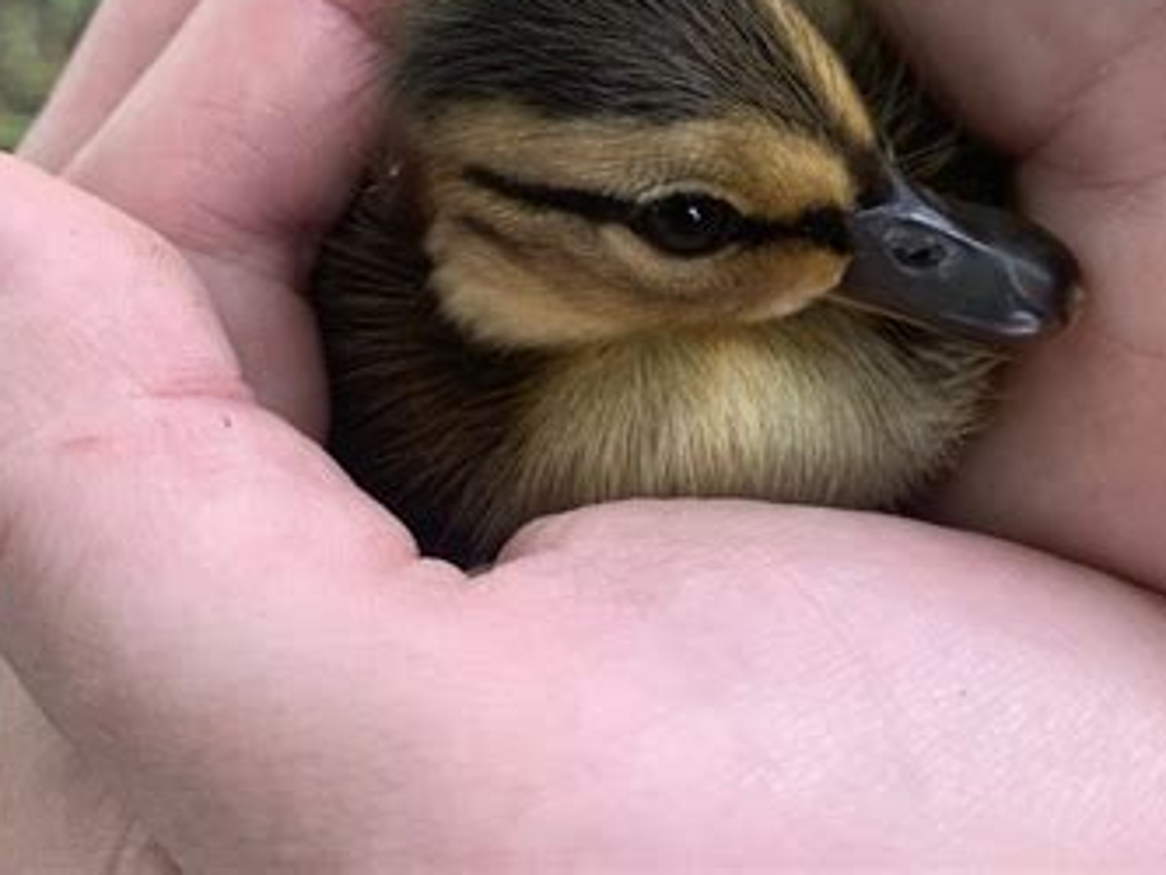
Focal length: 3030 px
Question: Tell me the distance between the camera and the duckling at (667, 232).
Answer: 0.200 m

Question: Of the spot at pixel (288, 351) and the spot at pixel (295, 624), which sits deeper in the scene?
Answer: the spot at pixel (288, 351)

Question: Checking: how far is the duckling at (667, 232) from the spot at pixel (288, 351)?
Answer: 0.038 m

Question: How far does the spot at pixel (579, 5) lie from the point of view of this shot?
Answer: 0.200 m

